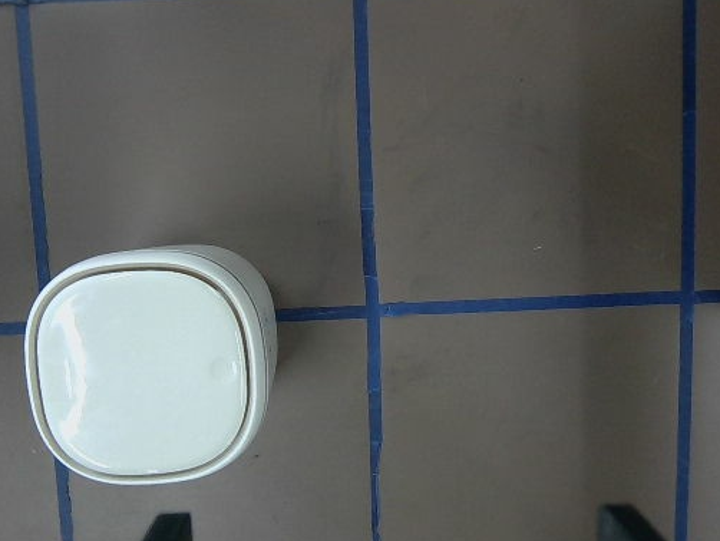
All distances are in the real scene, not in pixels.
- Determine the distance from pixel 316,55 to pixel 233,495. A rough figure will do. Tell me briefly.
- Straight line: 34cm.
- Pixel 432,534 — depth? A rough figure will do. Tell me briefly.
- 52cm from the camera.
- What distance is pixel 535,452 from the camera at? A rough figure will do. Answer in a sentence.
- It's roughly 51cm from the lens.
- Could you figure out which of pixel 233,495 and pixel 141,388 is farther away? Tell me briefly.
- Probably pixel 233,495.
